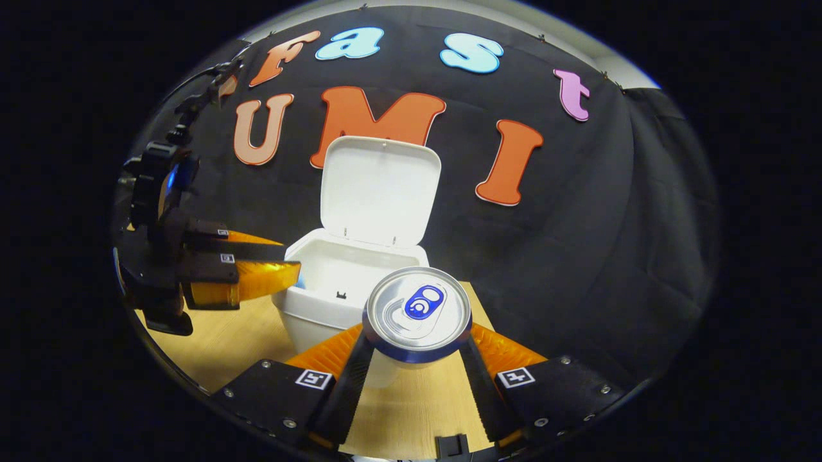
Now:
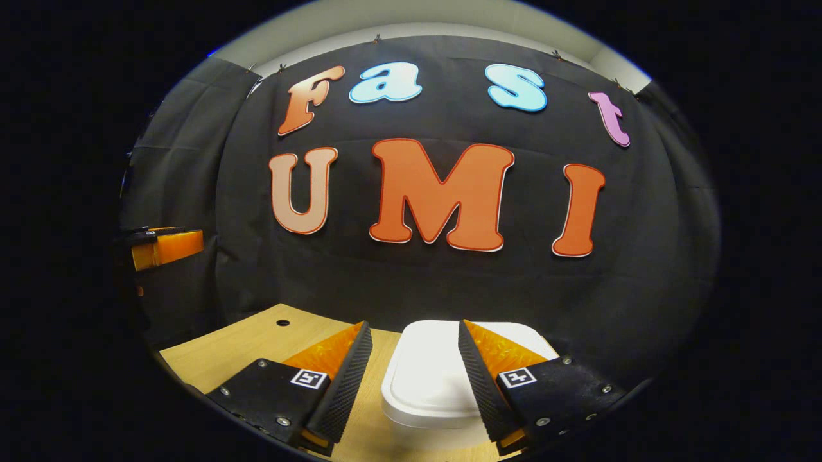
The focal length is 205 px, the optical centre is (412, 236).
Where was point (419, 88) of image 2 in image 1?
[376, 48]
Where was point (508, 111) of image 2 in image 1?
[453, 71]
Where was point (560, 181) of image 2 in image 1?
[492, 133]
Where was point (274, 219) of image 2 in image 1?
[233, 154]
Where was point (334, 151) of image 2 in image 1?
[291, 97]
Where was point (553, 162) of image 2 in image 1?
[487, 115]
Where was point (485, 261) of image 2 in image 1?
hidden
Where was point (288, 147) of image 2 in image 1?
[255, 95]
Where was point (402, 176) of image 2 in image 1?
[342, 115]
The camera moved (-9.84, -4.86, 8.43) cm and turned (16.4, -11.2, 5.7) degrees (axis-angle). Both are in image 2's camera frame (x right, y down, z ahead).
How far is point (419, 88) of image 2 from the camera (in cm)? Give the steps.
In image 1: (376, 48)
Lens distortion: too large to triangulate
Estimated depth ≈ 41.8 cm
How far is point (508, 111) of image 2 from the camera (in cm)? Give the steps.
In image 1: (453, 71)
Lens distortion: too large to triangulate
Estimated depth ≈ 39.4 cm
